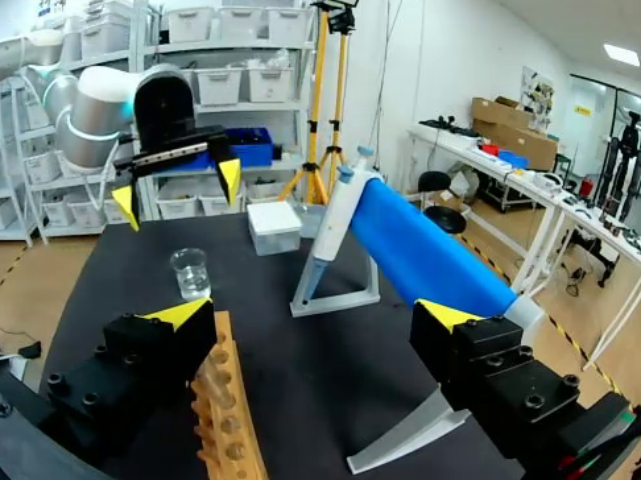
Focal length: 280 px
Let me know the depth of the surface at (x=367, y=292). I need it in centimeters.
Roughly 51.3 cm
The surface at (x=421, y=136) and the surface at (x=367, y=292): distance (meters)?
Roughly 2.090 m
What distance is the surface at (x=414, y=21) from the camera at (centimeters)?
Roughly 198.7 cm
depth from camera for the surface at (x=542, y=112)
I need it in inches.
Roughly 120.4 in
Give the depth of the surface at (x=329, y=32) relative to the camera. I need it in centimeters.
Roughly 161.8 cm
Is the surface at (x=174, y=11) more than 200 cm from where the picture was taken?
Nope
